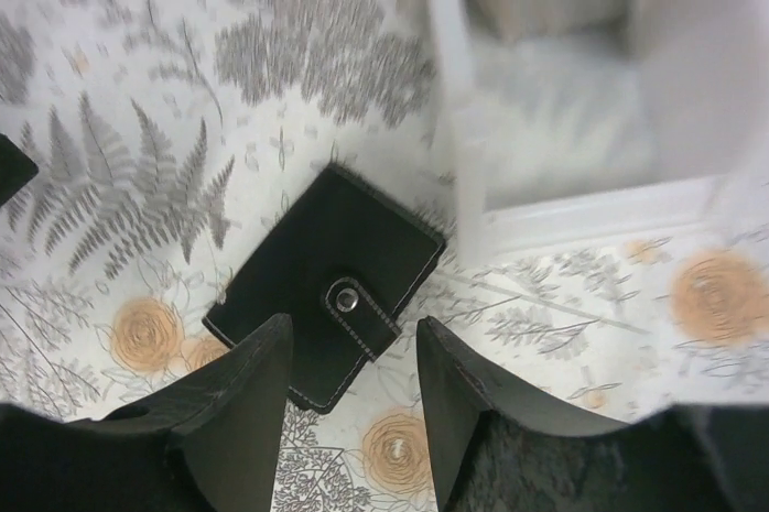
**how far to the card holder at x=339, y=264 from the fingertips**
The gap between the jaw tips and the card holder at x=339, y=264 is about 83 mm.

